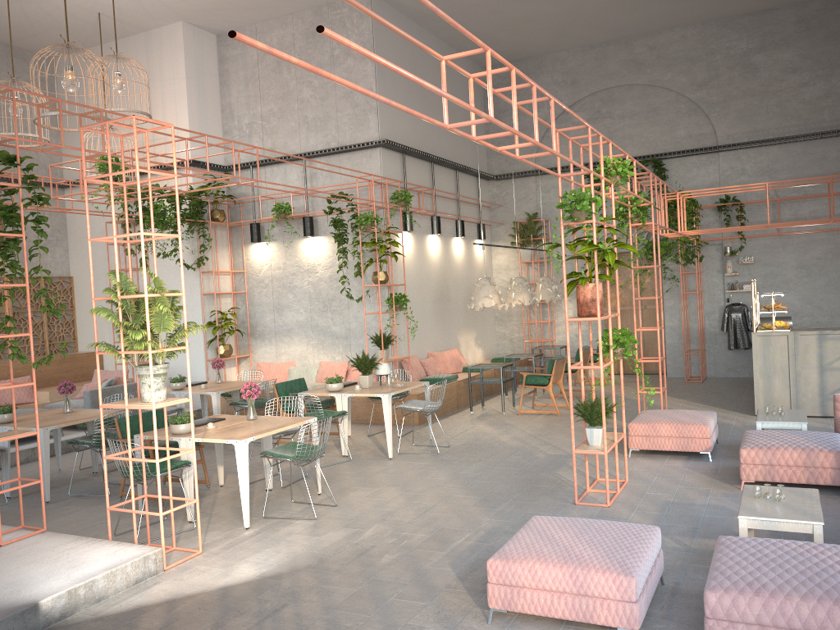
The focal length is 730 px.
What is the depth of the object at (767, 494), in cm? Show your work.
Edges: (754, 493), (784, 495)
True size ~ 22.5 cm
Apparent size = sqrt((784 - 754)**2 + (495 - 493)**2) = 30 px
Depth = focal length * true size / apparent size = 730 * 22.5 / 30 = 547.5 cm
